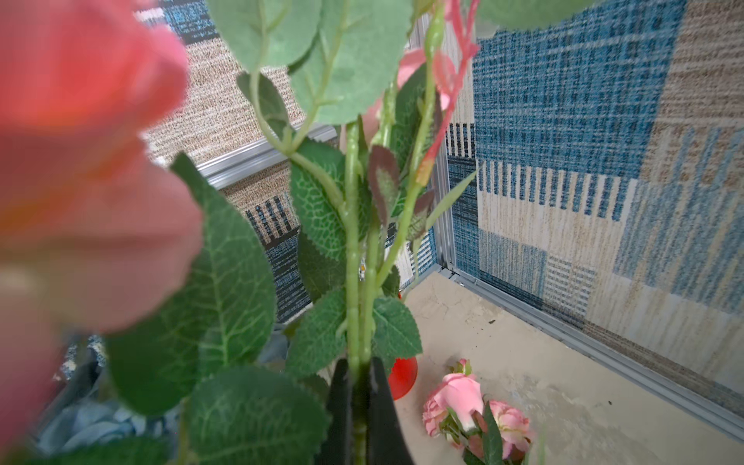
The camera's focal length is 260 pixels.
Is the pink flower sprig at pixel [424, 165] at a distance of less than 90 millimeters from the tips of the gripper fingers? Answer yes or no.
Yes
